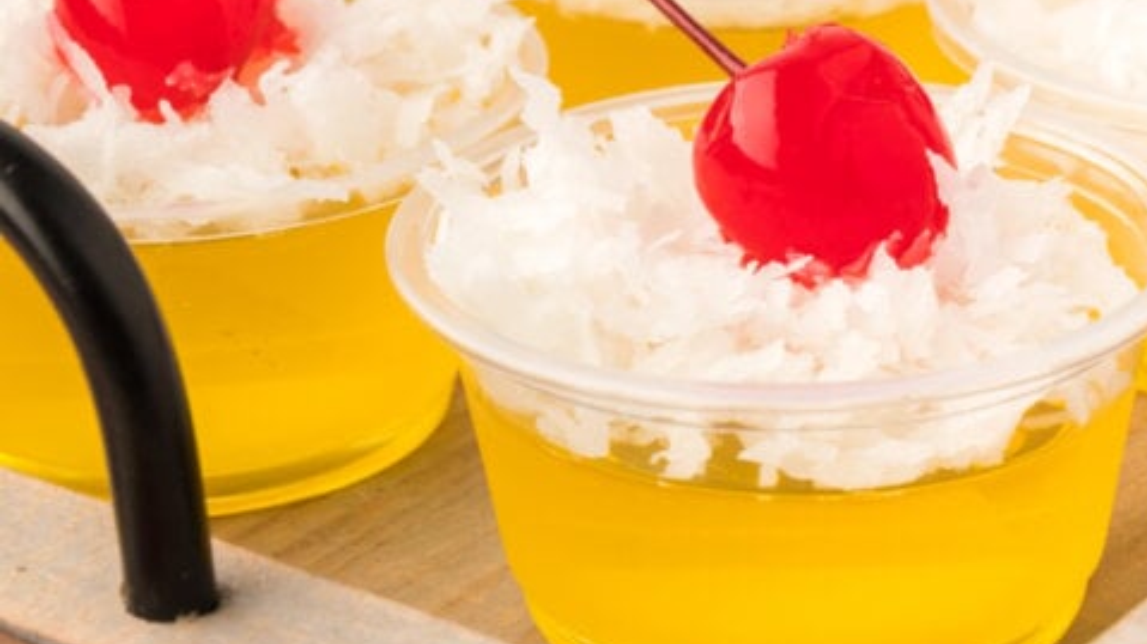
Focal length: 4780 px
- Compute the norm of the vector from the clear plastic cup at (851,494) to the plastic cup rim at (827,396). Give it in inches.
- 0.5 inches
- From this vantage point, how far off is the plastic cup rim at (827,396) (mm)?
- 361 millimetres
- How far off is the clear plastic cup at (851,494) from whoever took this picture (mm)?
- 369 millimetres
